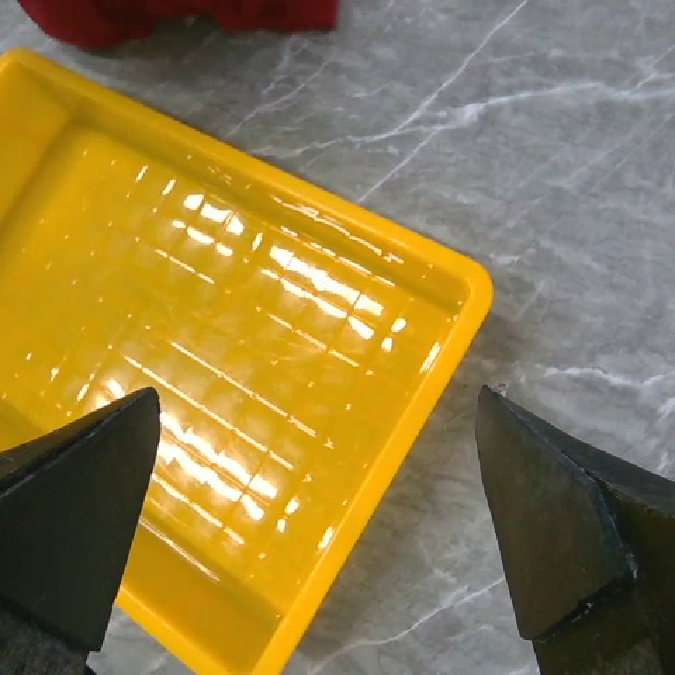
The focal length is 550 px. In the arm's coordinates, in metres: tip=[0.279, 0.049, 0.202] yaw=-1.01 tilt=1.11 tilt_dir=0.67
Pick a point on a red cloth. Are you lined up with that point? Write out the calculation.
Red cloth: at (90, 24)
Spot straight below the gripper: (397, 434)
Error right in the picture: about -0.218 m
Error up in the picture: about 0.301 m
Picture right, in the arm's axes = (cos(yaw), sin(yaw)) = (cos(-1.01), sin(-1.01)) = (0.532, -0.847)
Picture up, in the arm's axes = (-sin(yaw), cos(yaw)) = (0.847, 0.532)
Move = error right * picture right + error up * picture up = -0.218 * (0.532, -0.847) + 0.301 * (0.847, 0.532) = (0.139, 0.345) m
Goal = tip + move = (0.279, 0.049) + (0.139, 0.345) = (0.418, 0.394) m
Distance to move = sqrt(0.139^2 + 0.345^2) = 0.372 m
Lined up (within 0.02 m)? 0.372 >= 0.02, so no
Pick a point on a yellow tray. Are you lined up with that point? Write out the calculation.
Yellow tray: at (85, 252)
Spot straight below the gripper: (397, 434)
Error right in the picture: about -0.226 m
Error up in the picture: about 0.133 m
Picture right, in the arm's axes = (cos(yaw), sin(yaw)) = (cos(-1.01), sin(-1.01)) = (0.532, -0.847)
Picture up, in the arm's axes = (-sin(yaw), cos(yaw)) = (0.847, 0.532)
Move = error right * picture right + error up * picture up = -0.226 * (0.532, -0.847) + 0.133 * (0.847, 0.532) = (-0.008, 0.262) m
Goal = tip + move = (0.279, 0.049) + (-0.008, 0.262) = (0.271, 0.311) m
Distance to move = sqrt((-0.008)^2 + 0.262^2) = 0.262 m
Lined up (within 0.02 m)? 0.262 >= 0.02, so no
